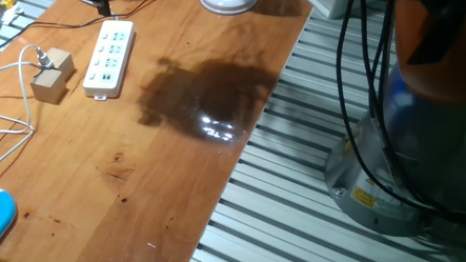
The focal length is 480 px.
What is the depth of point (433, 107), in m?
0.530
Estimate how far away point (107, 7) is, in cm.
79.6
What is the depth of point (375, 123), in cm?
69.3
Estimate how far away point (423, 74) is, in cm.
51.3
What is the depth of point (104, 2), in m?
0.790
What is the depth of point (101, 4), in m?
0.786
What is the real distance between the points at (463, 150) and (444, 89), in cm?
20.2
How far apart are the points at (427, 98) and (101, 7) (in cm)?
50.1
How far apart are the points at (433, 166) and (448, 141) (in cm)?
4.0
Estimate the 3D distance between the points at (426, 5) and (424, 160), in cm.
26.1
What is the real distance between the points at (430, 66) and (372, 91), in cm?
21.3
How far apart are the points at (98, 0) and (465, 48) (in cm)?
50.9
